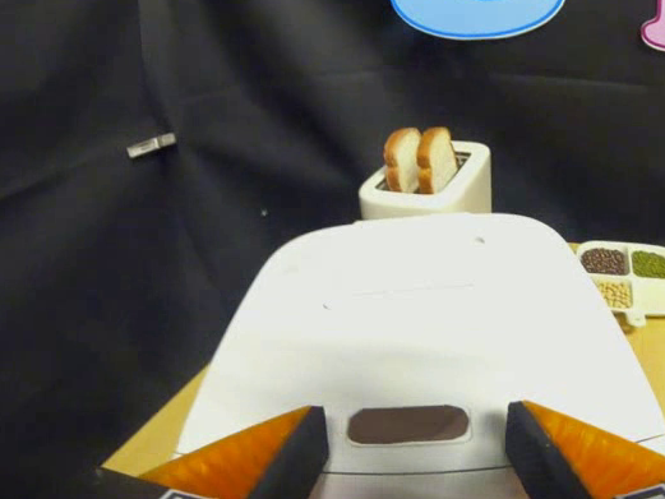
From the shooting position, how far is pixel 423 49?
1.770 ft

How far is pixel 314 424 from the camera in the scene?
0.478 ft

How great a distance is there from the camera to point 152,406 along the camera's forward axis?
86.8cm

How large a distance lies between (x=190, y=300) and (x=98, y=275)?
0.248 meters

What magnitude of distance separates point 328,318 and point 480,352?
3.58 inches

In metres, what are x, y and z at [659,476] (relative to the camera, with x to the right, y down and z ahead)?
(0.079, 0.071, 0.064)

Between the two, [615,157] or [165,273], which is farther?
[165,273]

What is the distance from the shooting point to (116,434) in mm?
787

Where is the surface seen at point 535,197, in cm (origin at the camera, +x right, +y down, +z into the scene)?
(32.5, -9.4, 59.4)

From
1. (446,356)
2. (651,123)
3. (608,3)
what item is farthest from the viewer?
(651,123)

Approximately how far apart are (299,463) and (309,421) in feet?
0.074

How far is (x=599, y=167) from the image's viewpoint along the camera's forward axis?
514mm

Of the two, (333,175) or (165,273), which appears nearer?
(333,175)

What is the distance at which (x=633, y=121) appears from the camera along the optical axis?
0.448 m

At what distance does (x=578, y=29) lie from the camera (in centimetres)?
41.2

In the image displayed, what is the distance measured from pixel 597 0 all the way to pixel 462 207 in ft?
1.307

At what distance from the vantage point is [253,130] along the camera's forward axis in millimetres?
761

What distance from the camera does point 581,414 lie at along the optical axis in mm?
141

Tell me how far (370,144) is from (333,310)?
1.650 ft

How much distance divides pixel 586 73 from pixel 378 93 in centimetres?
33.1

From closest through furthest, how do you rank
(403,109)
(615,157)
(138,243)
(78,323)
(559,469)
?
(559,469) < (615,157) < (403,109) < (78,323) < (138,243)

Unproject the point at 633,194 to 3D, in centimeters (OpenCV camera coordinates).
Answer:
(46.7, -9.3, 50.7)

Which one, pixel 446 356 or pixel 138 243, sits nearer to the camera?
pixel 446 356
